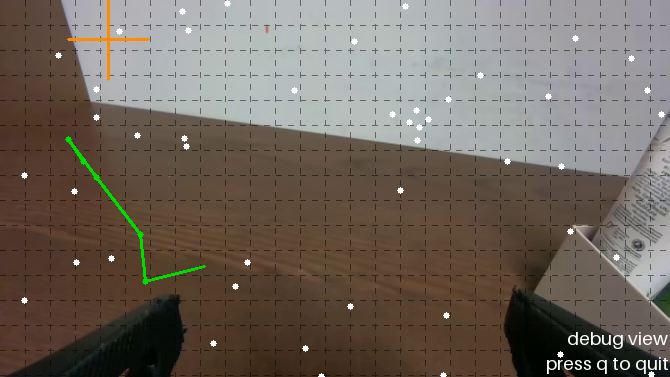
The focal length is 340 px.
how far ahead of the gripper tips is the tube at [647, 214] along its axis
5.0in
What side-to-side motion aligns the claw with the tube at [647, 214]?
8.3in to the right
